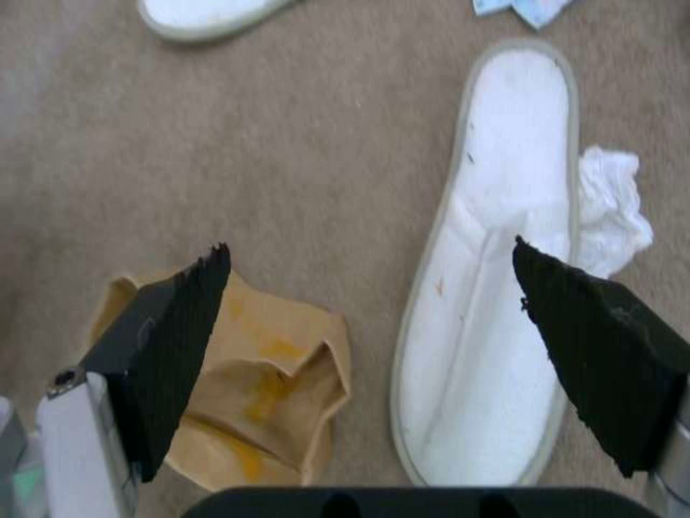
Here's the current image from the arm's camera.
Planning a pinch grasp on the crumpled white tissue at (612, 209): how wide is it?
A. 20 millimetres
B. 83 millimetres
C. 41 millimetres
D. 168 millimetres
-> C. 41 millimetres
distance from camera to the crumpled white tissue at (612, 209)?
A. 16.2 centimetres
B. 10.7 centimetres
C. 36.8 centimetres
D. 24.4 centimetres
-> D. 24.4 centimetres
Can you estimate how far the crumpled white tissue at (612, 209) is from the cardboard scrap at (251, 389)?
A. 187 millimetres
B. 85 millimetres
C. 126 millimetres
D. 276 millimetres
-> D. 276 millimetres
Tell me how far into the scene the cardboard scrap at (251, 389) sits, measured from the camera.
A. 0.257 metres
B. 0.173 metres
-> A. 0.257 metres
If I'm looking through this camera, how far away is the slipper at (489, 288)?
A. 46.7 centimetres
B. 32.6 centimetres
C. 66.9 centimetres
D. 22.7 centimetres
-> D. 22.7 centimetres
